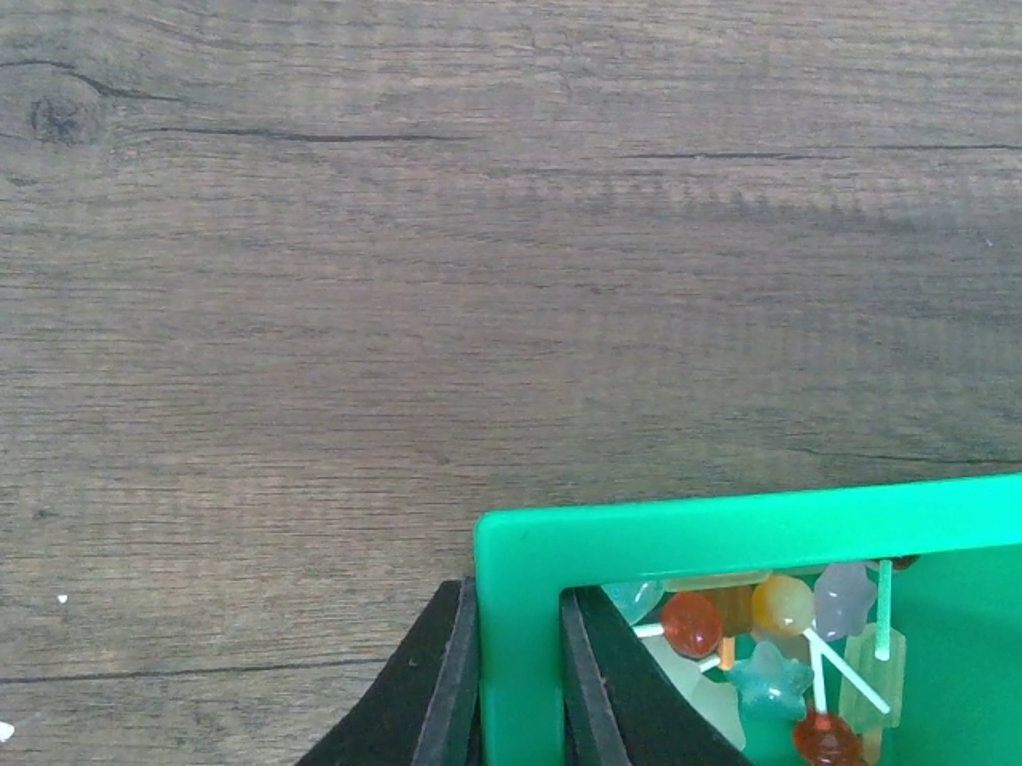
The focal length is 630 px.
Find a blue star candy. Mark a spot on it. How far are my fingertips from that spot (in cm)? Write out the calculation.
Where the fingertips would meet: pixel (521, 616), depth ≈ 9.5 cm
Blue star candy: pixel (772, 682), depth ≈ 15.8 cm
Ahead = object depth - fingertip depth = 15.8 - 9.5 = 6.3 cm
Right of the fingertips ≈ 6.4 cm
Down from the fingertips ≈ 4.0 cm
Straight-line distance = √(ahead² + right² + down²) = √(6.3² + 6.4² + 4.0²) = 9.8 cm
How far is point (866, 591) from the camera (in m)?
0.155
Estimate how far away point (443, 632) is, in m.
0.072
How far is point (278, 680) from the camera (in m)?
0.145
